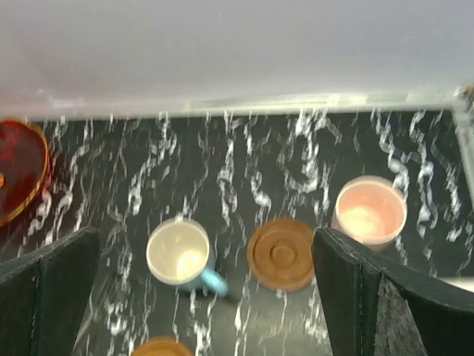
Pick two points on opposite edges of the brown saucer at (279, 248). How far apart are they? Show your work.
Physical size ≈ 10.6 cm
Opposite edges: (280, 219), (280, 289)
Apparent size = 289 − 219 = 70 px
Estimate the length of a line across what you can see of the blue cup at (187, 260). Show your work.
Physical size ≈ 8.1 cm
Opposite edges: (153, 274), (213, 251)
Apparent size = √((213 − 153)² + (274 − 251)²) = 64 px
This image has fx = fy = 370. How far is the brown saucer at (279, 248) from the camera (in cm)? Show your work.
Distance = focal length × physical size / apparent size = 370 × 10.6 / 70 = 56.0 cm
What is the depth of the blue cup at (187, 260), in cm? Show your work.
Distance = focal length × physical size / apparent size = 370 × 8.1 / 64 = 46.8 cm
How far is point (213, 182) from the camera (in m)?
0.620
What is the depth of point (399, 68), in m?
0.596
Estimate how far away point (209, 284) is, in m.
0.451
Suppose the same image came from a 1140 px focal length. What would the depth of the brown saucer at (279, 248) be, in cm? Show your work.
Distance = focal length × physical size / apparent size = 1140 × 10.6 / 70 = 172.6 cm
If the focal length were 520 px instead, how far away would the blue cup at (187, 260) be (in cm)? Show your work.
Distance = focal length × physical size / apparent size = 520 × 8.1 / 64 = 65.8 cm
